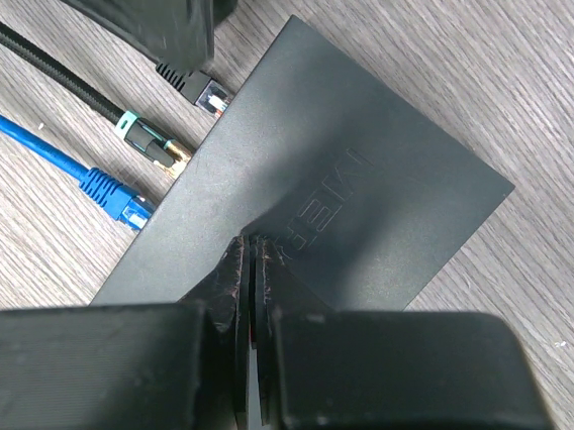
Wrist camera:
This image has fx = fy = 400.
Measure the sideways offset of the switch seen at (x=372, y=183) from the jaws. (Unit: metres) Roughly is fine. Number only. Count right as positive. 0.04
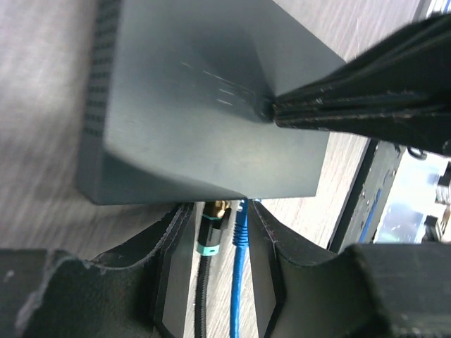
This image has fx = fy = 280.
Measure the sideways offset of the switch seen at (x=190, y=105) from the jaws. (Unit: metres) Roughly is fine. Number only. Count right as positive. -0.01
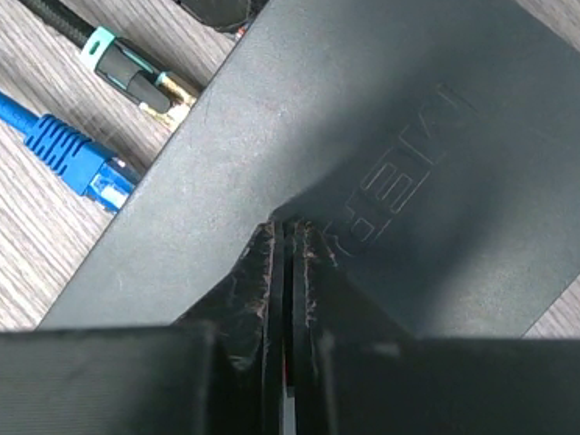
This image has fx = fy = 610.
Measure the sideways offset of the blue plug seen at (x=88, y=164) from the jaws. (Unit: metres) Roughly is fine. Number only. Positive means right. -0.05
